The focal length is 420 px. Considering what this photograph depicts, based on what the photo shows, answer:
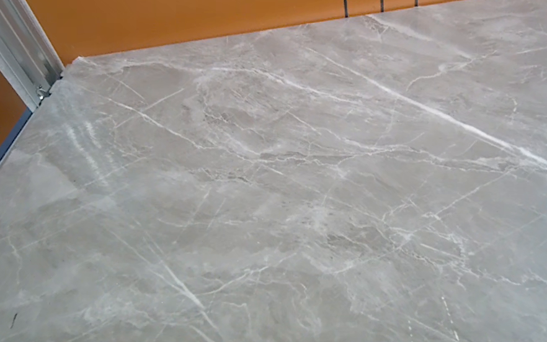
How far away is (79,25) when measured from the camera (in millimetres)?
484

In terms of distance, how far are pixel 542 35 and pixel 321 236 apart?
25.6cm

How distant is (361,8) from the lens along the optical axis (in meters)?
0.44

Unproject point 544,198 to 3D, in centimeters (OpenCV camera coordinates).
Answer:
(15.4, 1.4, 21.9)

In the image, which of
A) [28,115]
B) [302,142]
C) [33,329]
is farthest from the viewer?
[28,115]

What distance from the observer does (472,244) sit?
21.0 cm

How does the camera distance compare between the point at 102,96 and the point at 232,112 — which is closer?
the point at 232,112

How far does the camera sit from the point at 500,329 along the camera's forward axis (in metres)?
0.18

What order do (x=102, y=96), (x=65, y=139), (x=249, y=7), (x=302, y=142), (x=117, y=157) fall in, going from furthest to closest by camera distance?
(x=249, y=7)
(x=102, y=96)
(x=65, y=139)
(x=117, y=157)
(x=302, y=142)

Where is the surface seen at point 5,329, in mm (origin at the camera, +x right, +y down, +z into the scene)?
(-146, 83, 246)

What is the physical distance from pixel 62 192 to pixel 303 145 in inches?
6.99

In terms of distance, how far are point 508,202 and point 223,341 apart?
172 millimetres

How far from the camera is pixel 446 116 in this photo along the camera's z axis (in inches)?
11.24

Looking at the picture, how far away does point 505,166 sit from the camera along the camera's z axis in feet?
0.79

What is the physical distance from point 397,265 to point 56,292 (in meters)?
0.20

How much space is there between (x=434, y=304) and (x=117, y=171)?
24.1cm

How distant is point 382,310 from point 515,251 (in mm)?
77

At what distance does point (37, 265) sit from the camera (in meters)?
0.28

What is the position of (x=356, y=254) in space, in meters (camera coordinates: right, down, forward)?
(0.046, 0.043, 0.224)

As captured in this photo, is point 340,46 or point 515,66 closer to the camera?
point 515,66

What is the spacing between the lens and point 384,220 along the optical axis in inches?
9.27

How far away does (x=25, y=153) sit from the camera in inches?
14.51

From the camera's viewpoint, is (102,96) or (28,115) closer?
(102,96)
